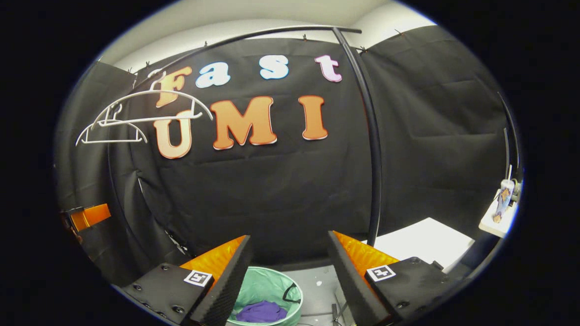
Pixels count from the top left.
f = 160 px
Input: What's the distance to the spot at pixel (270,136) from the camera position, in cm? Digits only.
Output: 90.1
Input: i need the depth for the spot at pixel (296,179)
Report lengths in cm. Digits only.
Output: 95.4
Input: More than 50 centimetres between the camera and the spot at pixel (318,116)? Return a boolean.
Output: True
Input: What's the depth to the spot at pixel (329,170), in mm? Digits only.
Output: 977
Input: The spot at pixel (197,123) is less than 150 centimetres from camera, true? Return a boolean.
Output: True
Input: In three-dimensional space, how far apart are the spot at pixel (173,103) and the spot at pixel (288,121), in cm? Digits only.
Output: 77.3
